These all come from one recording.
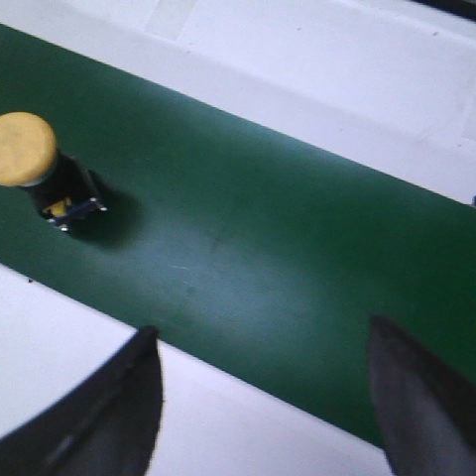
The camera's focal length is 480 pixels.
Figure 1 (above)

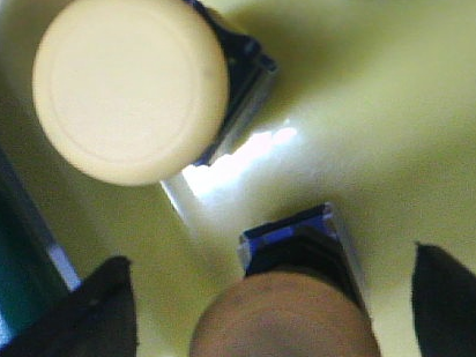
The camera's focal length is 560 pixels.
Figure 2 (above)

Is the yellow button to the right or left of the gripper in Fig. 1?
Left
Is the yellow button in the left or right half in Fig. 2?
Left
